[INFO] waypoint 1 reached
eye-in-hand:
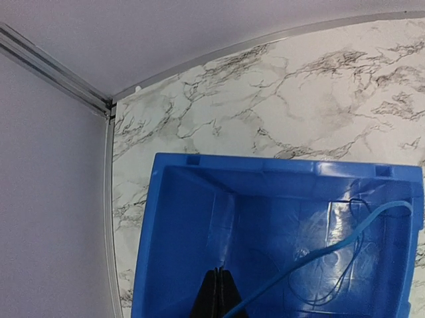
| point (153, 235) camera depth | 17 cm |
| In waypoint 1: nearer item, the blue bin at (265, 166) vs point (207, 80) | The blue bin at (265, 166) |
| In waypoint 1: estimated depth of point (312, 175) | 14 cm |
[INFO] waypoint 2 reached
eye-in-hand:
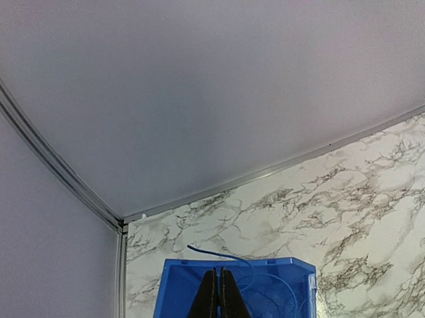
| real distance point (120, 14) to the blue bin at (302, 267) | 48 cm |
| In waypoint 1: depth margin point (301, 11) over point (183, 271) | 7 cm |
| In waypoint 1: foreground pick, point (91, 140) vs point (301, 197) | Point (301, 197) |
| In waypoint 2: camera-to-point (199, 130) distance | 46 cm |
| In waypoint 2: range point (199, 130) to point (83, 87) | 25 cm |
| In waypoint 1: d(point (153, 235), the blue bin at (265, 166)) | 10 cm |
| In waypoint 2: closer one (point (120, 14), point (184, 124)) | Point (120, 14) |
